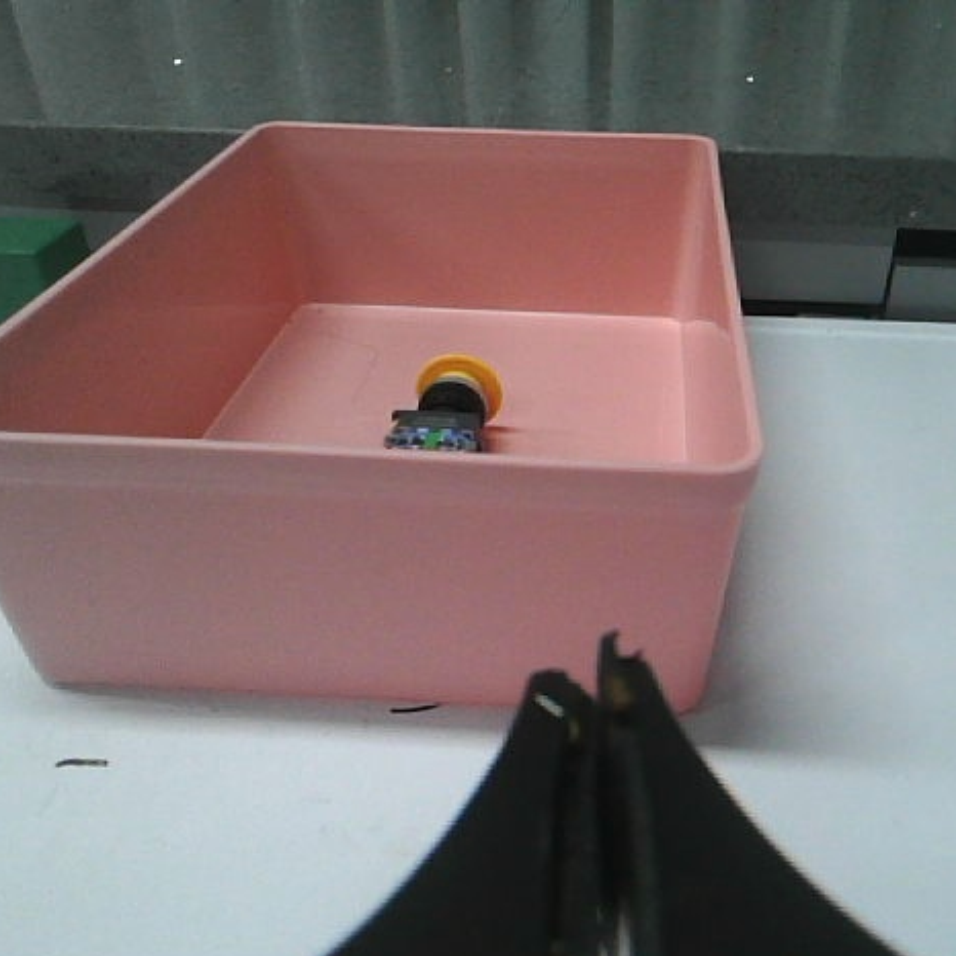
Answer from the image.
Would the pink bin at x=366, y=513 be too far for the gripper if its fingertips can move just 0.32 meters? Return a boolean.
Answer: False
Would the gripper's fingertips stop short of the button on a forward move of 0.5 meters? Return a boolean.
Answer: False
Looking at this wrist camera image, in which direction, left or right, would the button have to be shifted to sit in line with the gripper?
Answer: Right.
